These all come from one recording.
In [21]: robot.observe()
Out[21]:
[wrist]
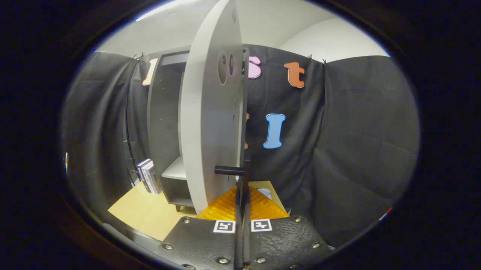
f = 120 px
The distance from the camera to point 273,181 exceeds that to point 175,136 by 0.40 m.
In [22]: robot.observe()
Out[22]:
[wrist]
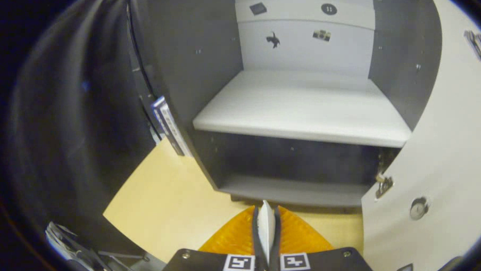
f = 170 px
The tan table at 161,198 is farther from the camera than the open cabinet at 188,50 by 0.28 m.
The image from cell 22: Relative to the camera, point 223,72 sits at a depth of 0.34 m.
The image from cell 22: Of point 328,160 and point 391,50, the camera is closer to point 391,50.
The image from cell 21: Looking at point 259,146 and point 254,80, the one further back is point 259,146.
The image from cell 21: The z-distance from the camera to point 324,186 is 0.74 m.
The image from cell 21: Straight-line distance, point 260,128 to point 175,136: 0.56 m.
